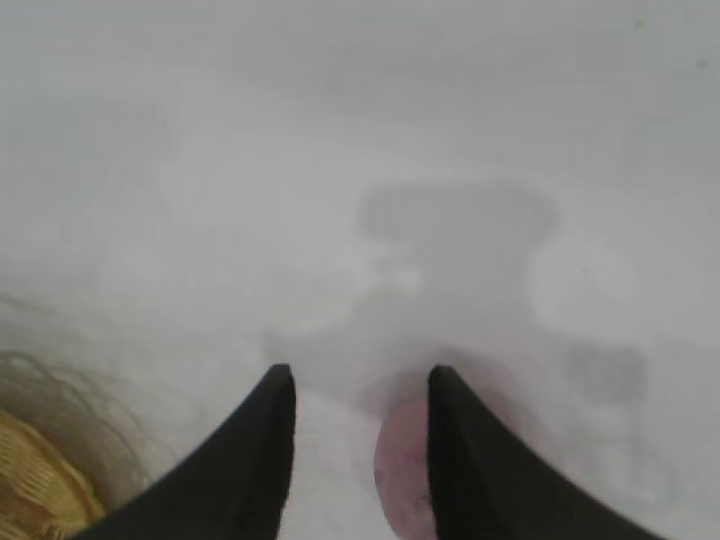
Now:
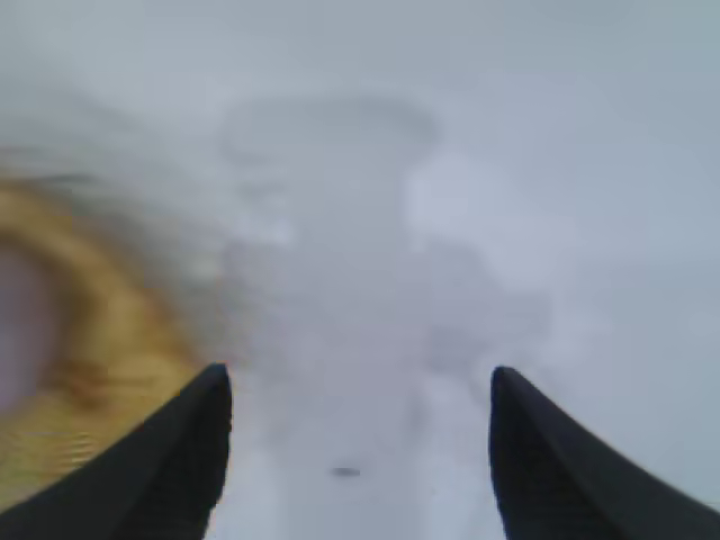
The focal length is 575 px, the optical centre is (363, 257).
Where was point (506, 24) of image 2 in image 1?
[352, 164]
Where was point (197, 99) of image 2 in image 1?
[119, 273]
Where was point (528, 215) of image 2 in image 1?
[402, 318]
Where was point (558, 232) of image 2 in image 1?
[432, 329]
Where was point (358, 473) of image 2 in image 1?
out of view
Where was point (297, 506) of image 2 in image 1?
out of view
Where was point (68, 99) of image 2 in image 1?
[30, 291]
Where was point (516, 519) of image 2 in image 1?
on the gripper
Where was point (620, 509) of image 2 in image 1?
on the gripper
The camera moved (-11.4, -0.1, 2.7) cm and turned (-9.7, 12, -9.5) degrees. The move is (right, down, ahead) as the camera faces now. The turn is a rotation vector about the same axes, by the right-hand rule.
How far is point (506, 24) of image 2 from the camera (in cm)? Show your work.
Same point in image 1: (352, 164)
Lens distortion: small
Corrected for the turn = (352, 164) rotated by (9.7, -12, 9.5) degrees = (252, 46)
Shift in x = 252 - 506 = -254 px
Pixels from centre = 252 - 363 = -111 px
Depth = (focal length · move right - pixels from centre · move ahead) / shift = (575 · (-11.4) - (-111) · 2.7) / (-254) = (-6555 - (-299.7)) / (-254) = -6255.3 / (-254) = 24.6 cm
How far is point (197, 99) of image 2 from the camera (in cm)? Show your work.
Same point in image 1: (119, 273)
Lens distortion: small
Corrected for the turn = (119, 273) rotated by (9.7, -12, 9.5) degrees = (-36, 113)
Shift in x = -36 - 197 = -233 px
Pixels from centre = -36 - 363 = -399 px
Depth = (focal length · move right - pixels from centre · move ahead) / shift = (575 · (-11.4) - (-399) · 2.7) / (-233) = (-6555 - (-1077.3)) / (-233) = -5477.7 / (-233) = 23.5 cm
